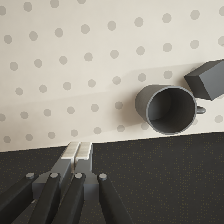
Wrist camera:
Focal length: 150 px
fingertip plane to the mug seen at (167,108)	21 centimetres
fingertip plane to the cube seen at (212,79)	15 centimetres
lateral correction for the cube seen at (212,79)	Right
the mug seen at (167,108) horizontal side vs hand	Right
